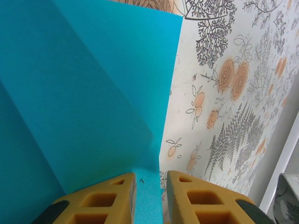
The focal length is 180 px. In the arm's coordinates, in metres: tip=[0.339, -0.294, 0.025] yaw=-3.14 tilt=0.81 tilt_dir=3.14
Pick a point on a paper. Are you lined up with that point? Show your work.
Paper: at (83, 94)
Where the gripper would land, going straight down: (140, 173)
Offset right in the image ≈ -0.021 m
Offset up in the image ≈ 0.050 m
Image right, in the arm's axes = (cos(yaw), sin(yaw)) = (cos(-3.14), sin(-3.14)) = (-1.000, -0.002)
Image up, in the arm's axes = (-sin(yaw), cos(yaw)) = (0.002, -1.000)
Move = offset right * image right + offset up * image up = -0.021 * (-1.000, -0.002) + 0.050 * (0.002, -1.000) = (0.021, -0.050) m
Target = tip + move = (0.339, -0.294) + (0.021, -0.050) = (0.360, -0.344) m
Distance to move = sqrt(0.021^2 + (-0.050)^2) = 0.054 m
Lined up (within 0.02 m)? 0.054 >= 0.02, so no
